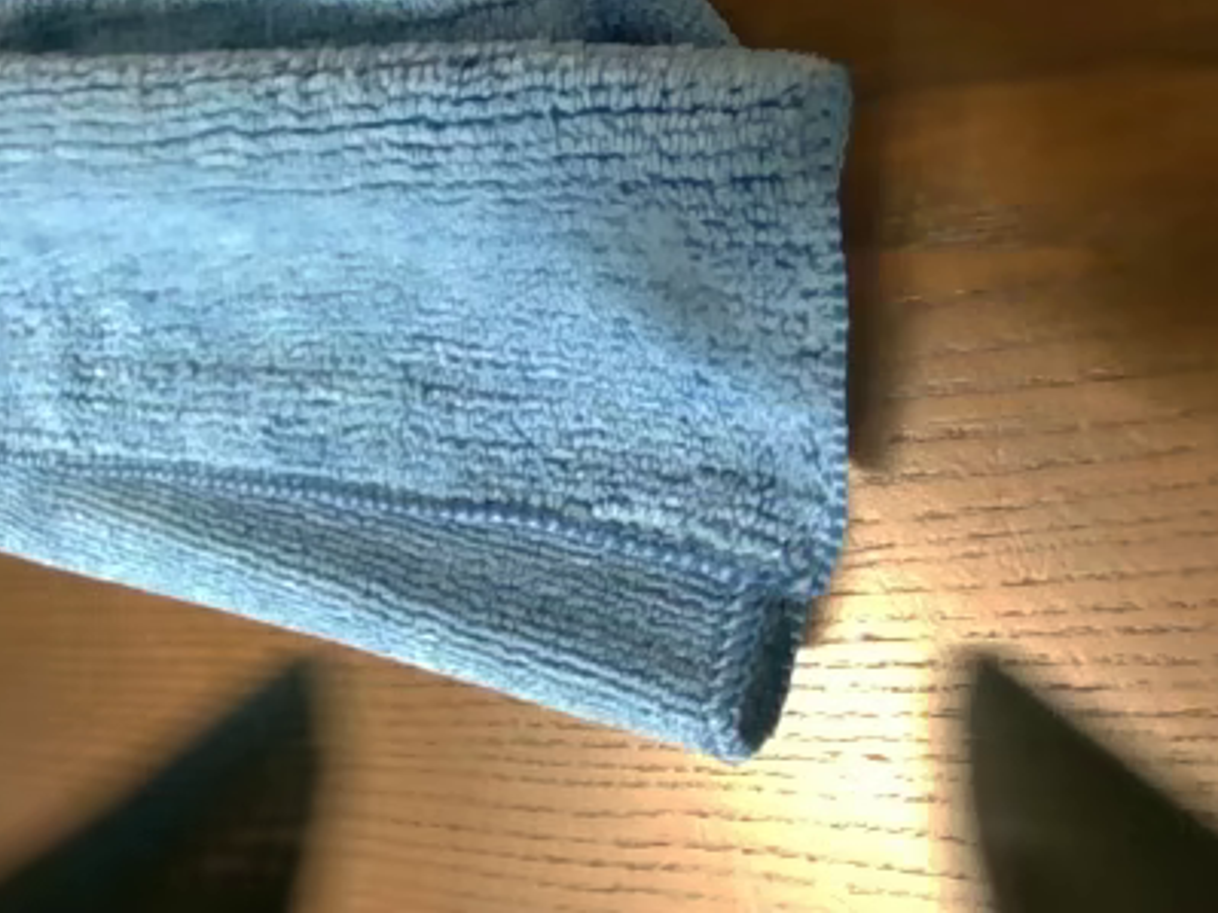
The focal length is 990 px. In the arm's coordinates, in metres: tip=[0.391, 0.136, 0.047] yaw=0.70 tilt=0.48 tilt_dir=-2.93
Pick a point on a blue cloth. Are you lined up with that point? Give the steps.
Blue cloth: at (251, 270)
Where the gripper would land: (771, 547)
Offset right in the image ≈ -0.087 m
Offset up in the image ≈ 0.034 m
Image right, in the arm's axes = (cos(yaw), sin(yaw)) = (cos(0.70), sin(0.70)) = (0.765, 0.644)
Image up, in the arm's axes = (-sin(yaw), cos(yaw)) = (-0.644, 0.765)
Move = offset right · image right + offset up · image up = -0.087 · (0.765, 0.644) + 0.034 · (-0.644, 0.765) = (-0.088, -0.030) m
New position = tip + move = (0.391, 0.136) + (-0.088, -0.030) = (0.303, 0.106) m
Distance to move = √((-0.088)² + (-0.030)²) = 0.093 m
Lined up (within 0.02 m)? 0.093 ≥ 0.02, so no
